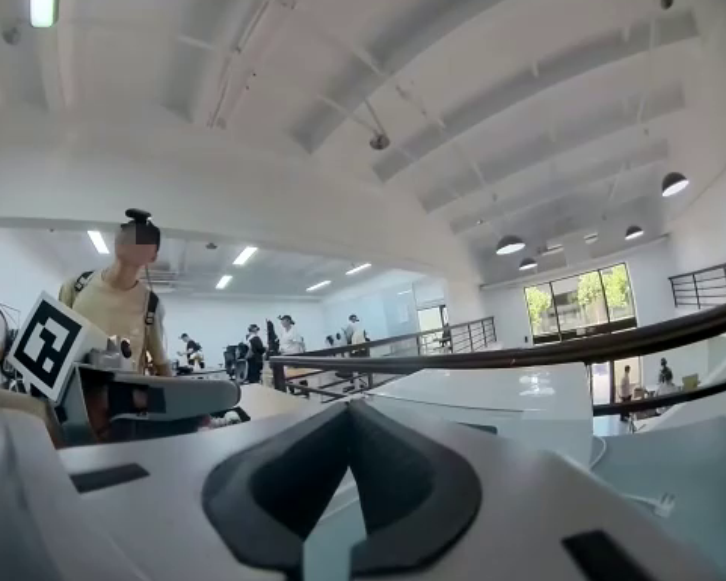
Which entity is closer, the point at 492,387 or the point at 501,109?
the point at 492,387

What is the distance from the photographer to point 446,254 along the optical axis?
4.874m

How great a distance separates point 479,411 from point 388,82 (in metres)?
2.784

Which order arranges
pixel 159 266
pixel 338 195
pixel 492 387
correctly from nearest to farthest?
pixel 492 387, pixel 338 195, pixel 159 266

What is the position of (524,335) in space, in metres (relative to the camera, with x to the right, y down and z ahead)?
(3.876, 1.082, 4.822)

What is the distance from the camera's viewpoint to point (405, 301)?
4.955 metres

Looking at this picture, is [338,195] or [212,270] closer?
[338,195]

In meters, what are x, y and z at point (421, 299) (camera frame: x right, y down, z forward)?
(1.308, 0.201, 4.987)

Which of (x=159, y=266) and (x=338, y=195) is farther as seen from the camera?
(x=159, y=266)

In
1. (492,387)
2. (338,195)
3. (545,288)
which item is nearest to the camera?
(492,387)

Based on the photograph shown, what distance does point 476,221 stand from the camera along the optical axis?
4.753 meters

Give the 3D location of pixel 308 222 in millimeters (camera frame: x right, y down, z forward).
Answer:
(-639, -806, 2584)

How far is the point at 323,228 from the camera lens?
2724 millimetres

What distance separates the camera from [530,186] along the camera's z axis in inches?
147.97

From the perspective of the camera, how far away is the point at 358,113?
2242mm

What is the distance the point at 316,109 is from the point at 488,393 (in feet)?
10.070

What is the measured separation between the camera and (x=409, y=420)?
0.084 meters

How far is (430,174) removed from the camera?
373.7 cm

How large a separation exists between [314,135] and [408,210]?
223.3cm

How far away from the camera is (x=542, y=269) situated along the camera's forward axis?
469.4 centimetres

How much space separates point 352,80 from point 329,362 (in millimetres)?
2752

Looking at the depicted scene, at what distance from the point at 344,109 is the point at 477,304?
17.056 ft

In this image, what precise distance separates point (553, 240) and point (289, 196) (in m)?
5.640
